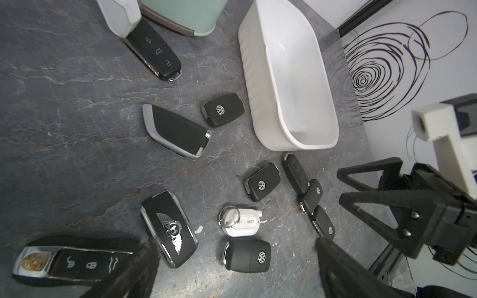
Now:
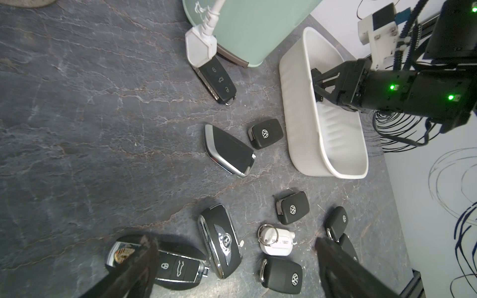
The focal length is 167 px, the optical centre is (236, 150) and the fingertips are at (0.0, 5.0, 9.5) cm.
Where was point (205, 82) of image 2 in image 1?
[140, 57]
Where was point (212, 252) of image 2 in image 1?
[158, 243]
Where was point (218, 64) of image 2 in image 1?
[153, 33]
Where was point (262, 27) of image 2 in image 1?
out of view
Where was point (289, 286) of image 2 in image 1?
[255, 265]
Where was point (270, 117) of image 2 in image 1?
[229, 92]
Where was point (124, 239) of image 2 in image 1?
[38, 242]
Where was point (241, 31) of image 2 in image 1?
out of view
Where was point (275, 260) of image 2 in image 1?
[238, 241]
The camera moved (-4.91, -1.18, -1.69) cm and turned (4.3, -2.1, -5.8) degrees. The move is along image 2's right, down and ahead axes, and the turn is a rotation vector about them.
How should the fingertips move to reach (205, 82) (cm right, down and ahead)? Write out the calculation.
Same point in image 1: (140, 57)
Lens distortion: small
Corrected for the turn = (140, 57) rotated by (-4.3, 2.1, 5.8) degrees = (160, 66)
Shift in x = 160 − 205 = -45 px
Pixels from centre = 160 − 236 = -76 px
Depth = (focal length × move right − pixels from centre × move ahead) / shift = (167 × (-4.91) − (-76) × (-1.69)) / (-45) = (-819.97 − 128.44) / (-45) = -948.41 / (-45) = 21.1 cm
Right of the camera ≈ -4.0 cm
Down from the camera ≈ -8.0 cm
Offset = (right, down, depth) − fingertips = (-4.0, -8.0, 21.1) − (0.0, 5.0, 9.5) = (-4.0, -13.0, 11.6) cm
If I closed now, would that point be between the fingertips? no
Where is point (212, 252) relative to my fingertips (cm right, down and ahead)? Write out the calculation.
Same point in image 1: (158, 243)
Lens distortion: small
Corrected for the turn = (158, 243) rotated by (-4.3, 2.1, 5.8) degrees = (152, 250)
Shift in x = 152 − 212 = -60 px
Pixels from centre = 152 − 236 = -84 px
Depth = (focal length × move right − pixels from centre × move ahead) / shift = (167 × (-4.91) − (-84) × (-1.69)) / (-60) = (-819.97 − 141.96) / (-60) = -961.93 / (-60) = 16.0 cm
Right of the camera ≈ -2.3 cm
Down from the camera ≈ 9.2 cm
Offset = (right, down, depth) − fingertips = (-2.3, 9.2, 16.0) − (0.0, 5.0, 9.5) = (-2.3, 4.2, 6.5) cm
If I closed now, would that point be between the fingertips? no
